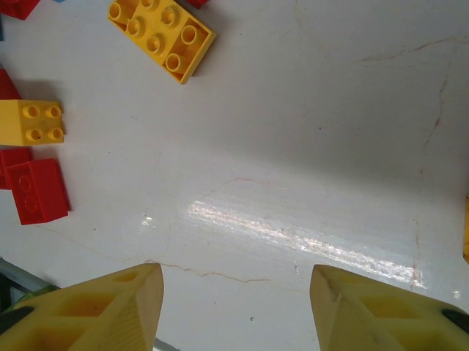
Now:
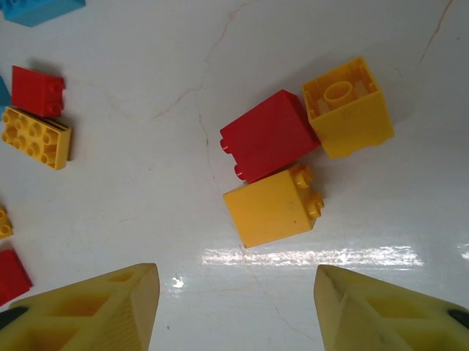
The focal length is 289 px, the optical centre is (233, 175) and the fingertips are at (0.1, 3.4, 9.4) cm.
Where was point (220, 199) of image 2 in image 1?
[414, 203]
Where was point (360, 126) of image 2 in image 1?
out of view
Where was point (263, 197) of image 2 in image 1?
out of view
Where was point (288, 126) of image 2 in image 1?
out of view
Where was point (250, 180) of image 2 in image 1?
out of view
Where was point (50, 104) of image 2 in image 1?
out of view
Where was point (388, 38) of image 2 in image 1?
out of view
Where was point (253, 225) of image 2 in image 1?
out of view
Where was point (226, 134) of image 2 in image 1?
out of view
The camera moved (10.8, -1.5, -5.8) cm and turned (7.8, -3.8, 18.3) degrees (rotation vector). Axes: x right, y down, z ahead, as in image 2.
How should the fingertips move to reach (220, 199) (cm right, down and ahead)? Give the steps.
Match in image 1: (414, 203)
Lens distortion: small
With the camera's turn undone = (414, 203) rotated by (-7.8, 3.8, -18.3) degrees = (449, 180)
Parallax in x = 449 - 220 = 229 px
Pixels from centre = 449 - 233 = 216 px
Depth = (focal length × move right - pixels from centre × move ahead) / parallax = (289 × 10.8 - 216 × (-5.8)) / 229 = (3121.2 - (-1252.8)) / 229 = 4374 / 229 = 19.1 cm
Right of the camera = (x - centre x) × depth / focal length = (220 - 233) × 19.1 / 289 = -0.9 cm
Down from the camera = (y - centre y) × depth / focal length = (199 - 175) × 19.1 / 289 = 1.6 cm
From the fingertips = (right, down, depth) - fingertips = (-0.9, 1.6, 19.1) - (0.1, 3.4, 9.4) = (-1.0, -1.8, 9.7) cm
Between the fingers? no
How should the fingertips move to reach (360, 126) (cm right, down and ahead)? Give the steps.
Match in image 1: out of view, so can't triangulate
Estimated depth ≈ 13.0 cm
Right of the camera = (x - centre x) × depth / focal length = (360 - 233) × 13.0 / 289 = 5.7 cm
Down from the camera = (y - centre y) × depth / focal length = (126 - 175) × 13.0 / 289 = -2.2 cm
From the fingertips = (right, down, depth) - fingertips = (5.7, -2.2, 13.0) - (0.1, 3.4, 9.4) = (5.6, -5.6, 3.6) cm
Between the fingers? no
